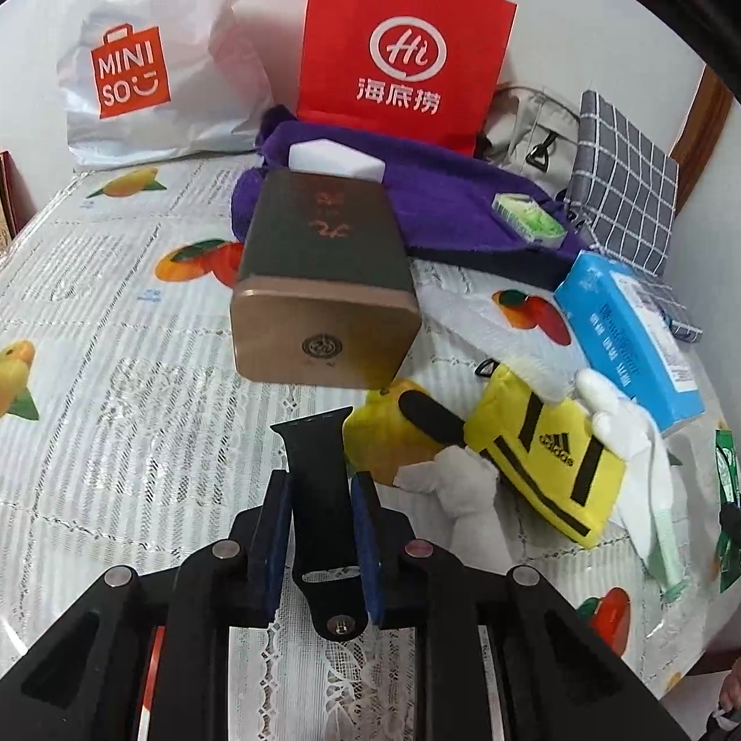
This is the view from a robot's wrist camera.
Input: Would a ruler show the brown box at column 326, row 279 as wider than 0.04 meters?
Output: Yes.
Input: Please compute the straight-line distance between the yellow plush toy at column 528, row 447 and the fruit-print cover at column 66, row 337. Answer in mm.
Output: About 270 millimeters.
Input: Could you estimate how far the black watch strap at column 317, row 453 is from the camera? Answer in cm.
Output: Somewhere near 12.6 centimeters.
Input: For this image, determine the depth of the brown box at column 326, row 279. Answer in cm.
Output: 13.9 centimeters.
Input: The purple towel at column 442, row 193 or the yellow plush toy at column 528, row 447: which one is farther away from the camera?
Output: The purple towel, it's more distant.
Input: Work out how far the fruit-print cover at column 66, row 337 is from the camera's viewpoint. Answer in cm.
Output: It's roughly 18.1 centimeters from the lens.
